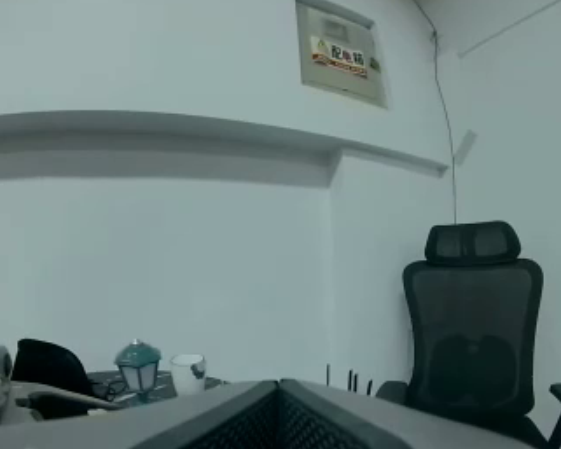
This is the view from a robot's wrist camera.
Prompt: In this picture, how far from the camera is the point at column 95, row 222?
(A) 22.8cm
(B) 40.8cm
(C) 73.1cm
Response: C

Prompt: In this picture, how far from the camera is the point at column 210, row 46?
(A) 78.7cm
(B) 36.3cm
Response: A

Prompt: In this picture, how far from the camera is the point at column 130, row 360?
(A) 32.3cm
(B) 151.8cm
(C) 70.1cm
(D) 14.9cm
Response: A

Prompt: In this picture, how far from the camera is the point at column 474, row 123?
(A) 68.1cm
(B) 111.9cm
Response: B

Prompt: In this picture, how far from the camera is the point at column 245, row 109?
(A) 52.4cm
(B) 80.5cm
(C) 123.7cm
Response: B

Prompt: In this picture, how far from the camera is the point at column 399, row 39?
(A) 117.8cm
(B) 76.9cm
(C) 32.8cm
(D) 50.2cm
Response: A

